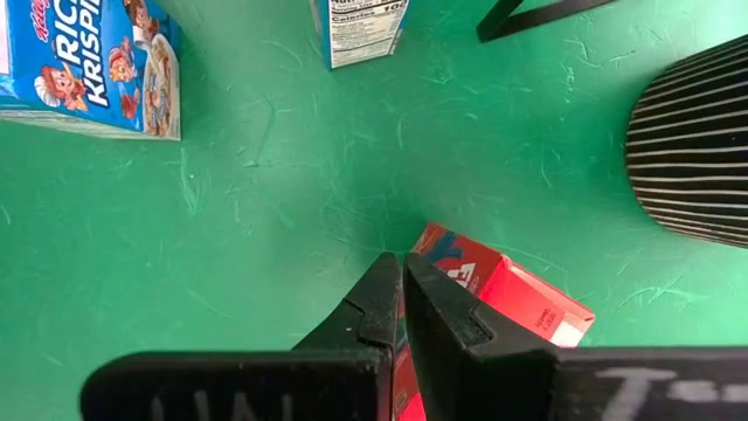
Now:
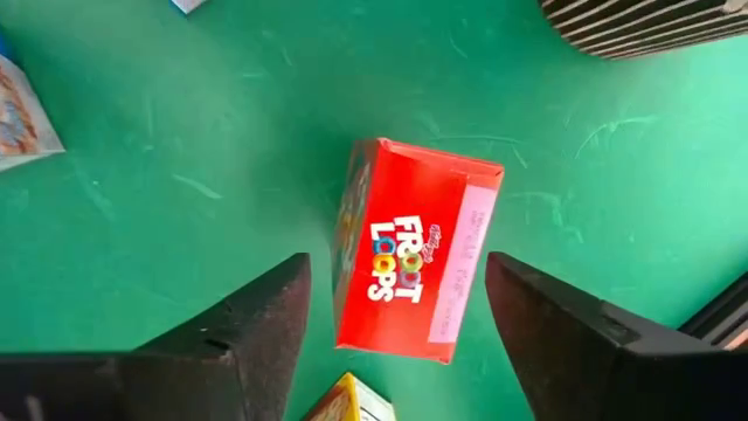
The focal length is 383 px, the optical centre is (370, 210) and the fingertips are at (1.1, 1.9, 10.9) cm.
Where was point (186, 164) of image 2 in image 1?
[277, 190]
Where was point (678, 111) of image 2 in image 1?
[721, 299]
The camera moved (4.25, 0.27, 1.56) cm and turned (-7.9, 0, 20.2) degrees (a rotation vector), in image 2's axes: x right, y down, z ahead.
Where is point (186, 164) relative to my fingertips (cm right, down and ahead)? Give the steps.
Match in image 1: (277, 190)
Lens distortion: small
With the camera's turn undone = (277, 190) rotated by (7.9, 0, -20.2) degrees = (266, 171)
Disparity in x = 266 - 186 = 80 px
Pixels from centre = 266 - 370 = -104 px
Depth = (focal length * move right - pixels from centre * move ahead) / disparity = (383 * 4.25 - (-104) * 1.56) / 80 = (1627.75 - (-162.24)) / 80 = 1789.99 / 80 = 22.4 cm
Right of the camera = (x - centre x) * depth / focal length = (186 - 370) * 22.4 / 383 = -10.8 cm
Down from the camera = (y - centre y) * depth / focal length = (164 - 210) * 22.4 / 383 = -2.7 cm
Offset = (right, down, depth) - fingertips = (-10.8, -2.7, 22.4) - (1.1, 1.9, 10.9) = (-11.9, -4.6, 11.5) cm
Would closing now pinch that exact spot? no
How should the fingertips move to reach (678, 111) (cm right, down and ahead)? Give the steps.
Match in image 1: (721, 299)
Lens distortion: small
With the camera's turn undone = (721, 299) rotated by (7.9, 0, -20.2) degrees = (721, 120)
Disparity in x = 721 - 678 = 43 px
Pixels from centre = 721 - 370 = 351 px
Depth = (focal length * move right - pixels from centre * move ahead) / disparity = (383 * 4.25 - 351 * 1.56) / 43 = (1627.75 - 547.56) / 43 = 1080.19 / 43 = 25.1 cm
Right of the camera ≈ 20.6 cm
Down from the camera ≈ -6.6 cm
Offset = (right, down, depth) - fingertips = (20.6, -6.6, 25.1) - (1.1, 1.9, 10.9) = (19.5, -8.5, 14.2) cm
Would closing now pinch that exact spot? no
